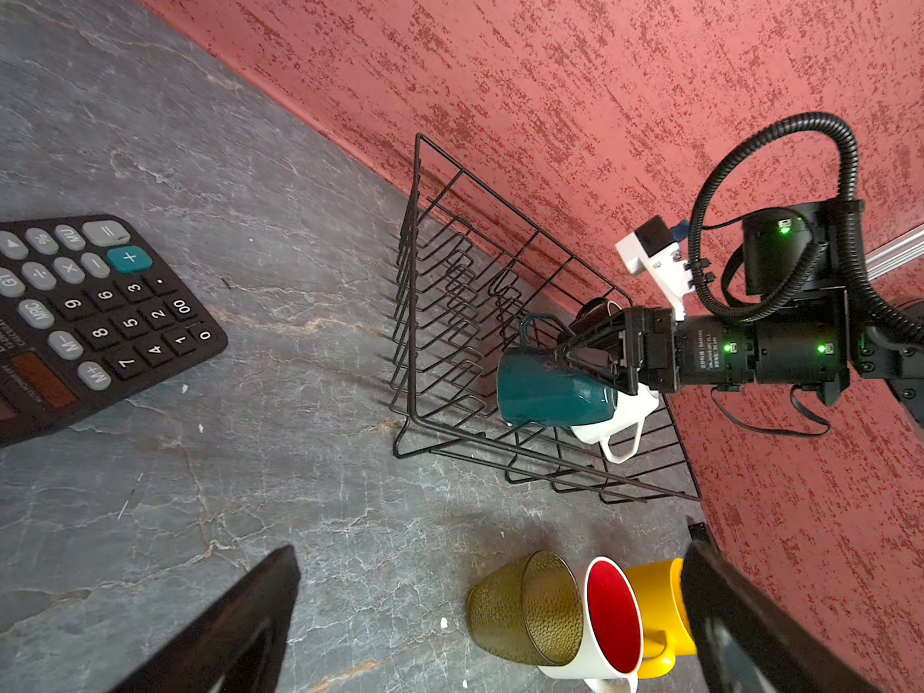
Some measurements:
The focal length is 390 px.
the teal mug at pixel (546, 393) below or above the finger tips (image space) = above
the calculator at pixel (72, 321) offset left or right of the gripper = 0.245 m to the left
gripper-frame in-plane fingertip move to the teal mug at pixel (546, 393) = 0.058 m to the right, then 0.118 m down
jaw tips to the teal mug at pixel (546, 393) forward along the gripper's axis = 0.250 m
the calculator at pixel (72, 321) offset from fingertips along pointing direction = 0.153 m
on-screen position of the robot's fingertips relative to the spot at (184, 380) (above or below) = below
